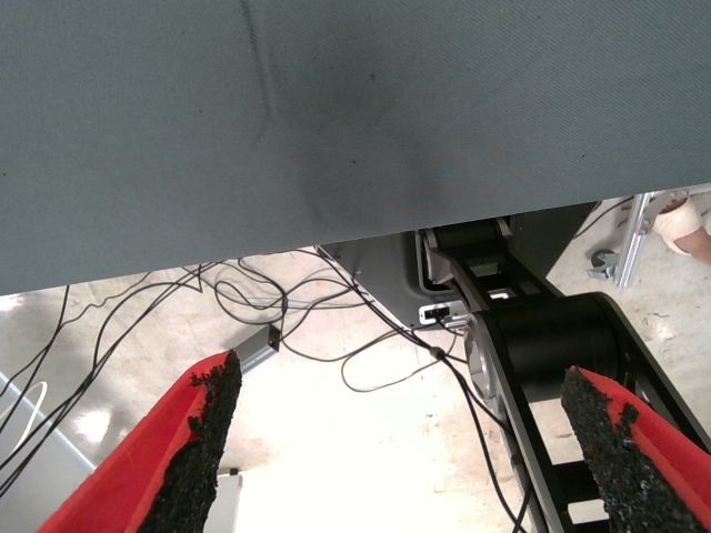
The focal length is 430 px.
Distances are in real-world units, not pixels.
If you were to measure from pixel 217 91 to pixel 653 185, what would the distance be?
22.3 centimetres

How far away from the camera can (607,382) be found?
8.4 centimetres

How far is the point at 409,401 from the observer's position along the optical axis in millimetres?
1689

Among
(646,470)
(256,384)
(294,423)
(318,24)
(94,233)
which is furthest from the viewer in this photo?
(294,423)

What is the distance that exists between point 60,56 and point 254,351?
4.164 feet

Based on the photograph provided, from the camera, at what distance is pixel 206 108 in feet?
0.604

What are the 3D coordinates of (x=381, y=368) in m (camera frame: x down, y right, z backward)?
(0.353, 0.067, -1.571)

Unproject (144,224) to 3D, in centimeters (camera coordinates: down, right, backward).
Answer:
(-2.3, -10.8, -21.4)

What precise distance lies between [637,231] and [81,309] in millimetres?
1624

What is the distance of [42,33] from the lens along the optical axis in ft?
0.536

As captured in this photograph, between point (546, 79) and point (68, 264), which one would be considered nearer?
point (546, 79)

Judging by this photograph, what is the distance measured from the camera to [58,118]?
181 mm

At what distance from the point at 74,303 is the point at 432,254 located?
3.701ft

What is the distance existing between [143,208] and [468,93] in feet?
0.529

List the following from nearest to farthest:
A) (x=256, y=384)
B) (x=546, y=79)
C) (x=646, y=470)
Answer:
(x=646, y=470), (x=546, y=79), (x=256, y=384)

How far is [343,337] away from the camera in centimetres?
146.9

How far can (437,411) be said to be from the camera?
174.0cm

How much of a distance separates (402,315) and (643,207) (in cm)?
70.0

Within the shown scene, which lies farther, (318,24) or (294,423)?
(294,423)

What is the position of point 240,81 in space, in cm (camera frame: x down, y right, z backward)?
(-7.9, -5.1, -17.9)

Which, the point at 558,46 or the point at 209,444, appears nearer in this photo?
the point at 209,444

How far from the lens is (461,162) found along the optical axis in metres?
0.210

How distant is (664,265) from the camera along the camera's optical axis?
1.338 m
